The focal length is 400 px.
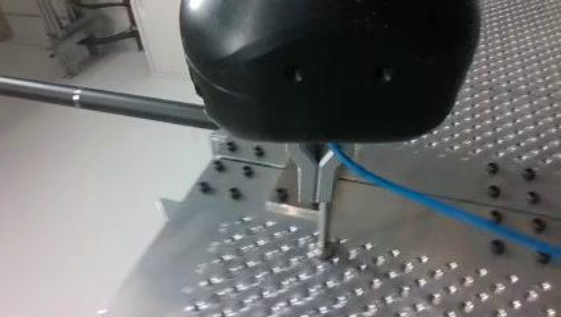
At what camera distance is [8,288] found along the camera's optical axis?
3.630 feet

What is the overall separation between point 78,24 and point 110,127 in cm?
66.2

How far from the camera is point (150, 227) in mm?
1238

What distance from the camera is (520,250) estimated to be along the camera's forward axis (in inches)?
11.79

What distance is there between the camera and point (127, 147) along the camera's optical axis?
1516 mm

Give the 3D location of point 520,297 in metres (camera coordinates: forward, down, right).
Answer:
(0.271, 0.088, 0.159)

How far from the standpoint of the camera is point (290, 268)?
0.975 feet

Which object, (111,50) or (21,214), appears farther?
(111,50)

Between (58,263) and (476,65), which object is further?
(58,263)

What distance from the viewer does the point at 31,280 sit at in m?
1.121

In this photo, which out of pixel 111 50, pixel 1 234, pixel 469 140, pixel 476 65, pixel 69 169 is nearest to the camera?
pixel 469 140

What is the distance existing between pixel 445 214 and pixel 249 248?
161 mm

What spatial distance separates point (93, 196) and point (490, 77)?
49.18 inches

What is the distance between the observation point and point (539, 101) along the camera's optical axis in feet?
1.438

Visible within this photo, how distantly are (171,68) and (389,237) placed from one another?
170.9 centimetres

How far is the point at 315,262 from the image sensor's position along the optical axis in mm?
300

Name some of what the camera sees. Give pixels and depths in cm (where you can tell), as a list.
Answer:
- thin post (324,231): 29.0 cm
- cable (429,201)

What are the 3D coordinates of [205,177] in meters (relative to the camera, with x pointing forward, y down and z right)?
(0.375, 0.010, -0.073)
